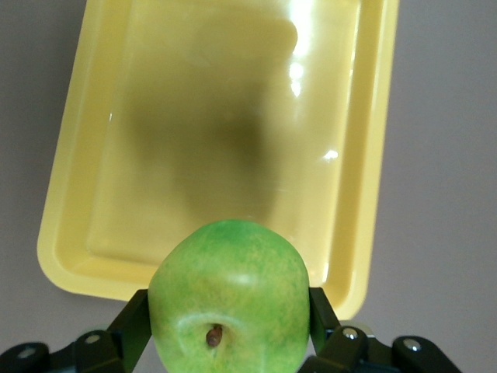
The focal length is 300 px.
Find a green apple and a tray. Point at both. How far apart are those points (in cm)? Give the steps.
Green apple: pixel (228, 293), depth ≈ 12.3 cm
Tray: pixel (213, 110), depth ≈ 27.2 cm
Offset across the image ≈ 11.6 cm
Depth offset = 27.2 − 12.3 = 14.9 cm
Straight-line distance = √(offset across the image² + depth offset²) = √(11.6² + 14.9²) = 18.9 cm
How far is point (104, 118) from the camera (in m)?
0.265
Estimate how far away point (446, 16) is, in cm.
28.9
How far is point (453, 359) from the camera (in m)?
0.261
